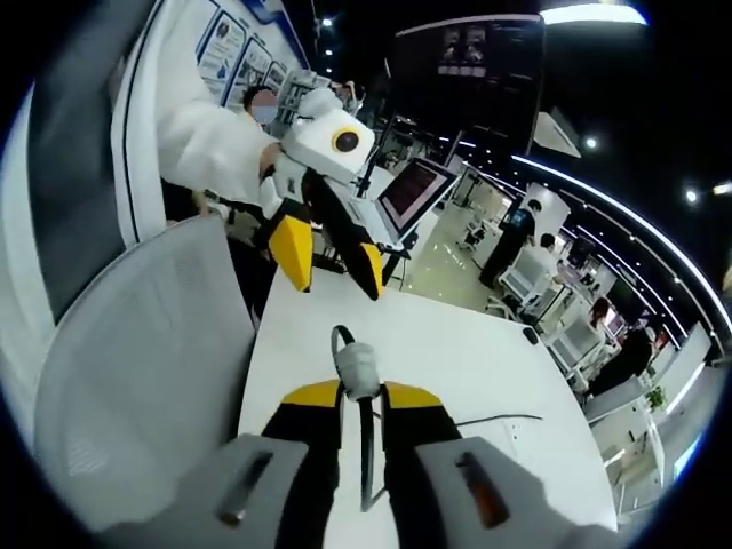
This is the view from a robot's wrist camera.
Range to point (283, 103)?
a) 3299 mm
b) 7098 mm
-> a
Roughly how far is point (532, 291) from point (388, 206) in the actual scene?
a) 2387 mm
b) 5234 mm
c) 11475 mm
d) 25160 mm
-> a
which is nearer, point (323, 372) or point (324, 119)
a) point (324, 119)
b) point (323, 372)
-> a
Compute the norm of the vector from point (324, 119) to point (323, 372).
a) 387 mm
b) 1334 mm
c) 718 mm
d) 208 mm
-> a
Compute the depth of point (532, 291) in camera coordinates.
a) 2263 mm
b) 1277 mm
-> a
